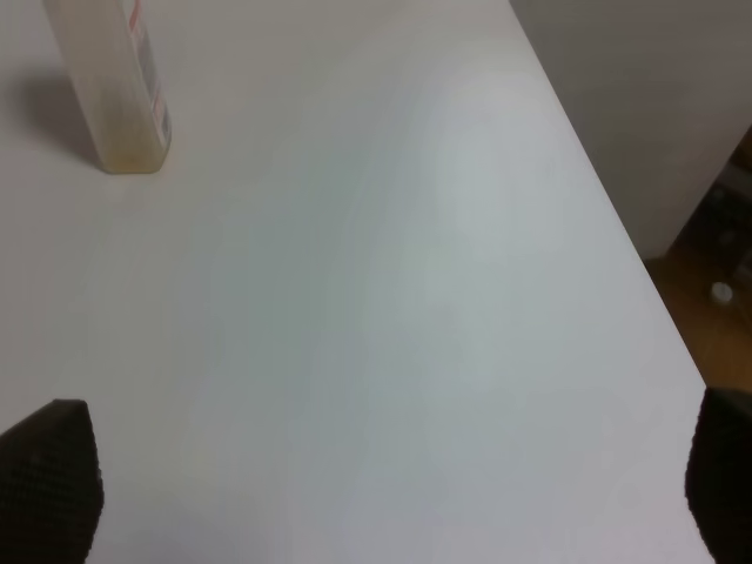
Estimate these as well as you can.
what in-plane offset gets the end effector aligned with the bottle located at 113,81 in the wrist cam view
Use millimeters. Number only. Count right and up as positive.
-157, +24
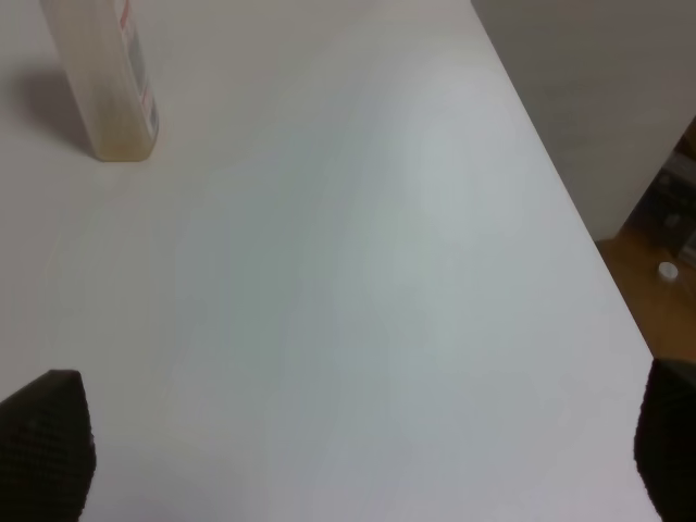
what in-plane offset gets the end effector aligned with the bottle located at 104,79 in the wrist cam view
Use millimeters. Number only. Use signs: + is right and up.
-158, +22
